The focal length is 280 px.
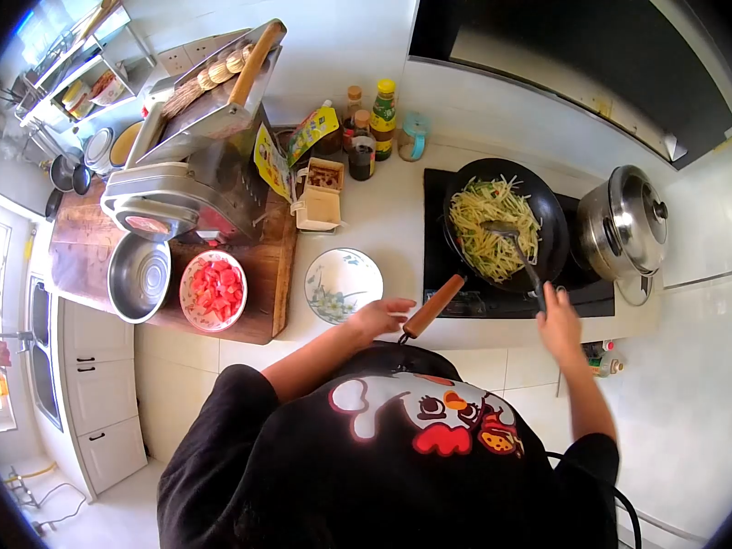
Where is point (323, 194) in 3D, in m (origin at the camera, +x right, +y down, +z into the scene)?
(-0.106, -0.198, 0.672)

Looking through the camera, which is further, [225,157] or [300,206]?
[300,206]

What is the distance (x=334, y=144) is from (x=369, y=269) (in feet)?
1.111

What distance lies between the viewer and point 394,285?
2.168 ft

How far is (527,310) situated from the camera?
27.90 inches

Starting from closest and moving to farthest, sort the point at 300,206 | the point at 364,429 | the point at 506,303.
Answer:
the point at 364,429 → the point at 300,206 → the point at 506,303

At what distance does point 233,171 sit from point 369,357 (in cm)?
42.4

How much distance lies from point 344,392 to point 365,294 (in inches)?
17.98

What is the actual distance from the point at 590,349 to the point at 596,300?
816 millimetres

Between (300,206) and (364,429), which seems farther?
(300,206)

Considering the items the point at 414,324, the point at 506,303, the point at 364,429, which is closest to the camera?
the point at 364,429

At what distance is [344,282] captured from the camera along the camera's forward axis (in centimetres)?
68.1

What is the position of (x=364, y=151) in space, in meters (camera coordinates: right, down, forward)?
(-0.005, -0.278, 0.593)

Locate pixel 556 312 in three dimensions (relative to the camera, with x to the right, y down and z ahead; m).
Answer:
(0.321, 0.066, 0.395)

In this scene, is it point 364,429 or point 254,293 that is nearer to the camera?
point 364,429

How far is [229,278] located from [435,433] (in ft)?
1.785

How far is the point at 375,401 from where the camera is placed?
22.8 cm

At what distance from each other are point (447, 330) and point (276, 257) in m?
1.035

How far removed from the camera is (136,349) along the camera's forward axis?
1.181m

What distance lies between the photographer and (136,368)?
117.5 centimetres

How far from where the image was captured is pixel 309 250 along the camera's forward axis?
2.278 feet

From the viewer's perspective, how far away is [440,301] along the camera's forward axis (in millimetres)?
493

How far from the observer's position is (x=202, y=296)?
0.577 meters
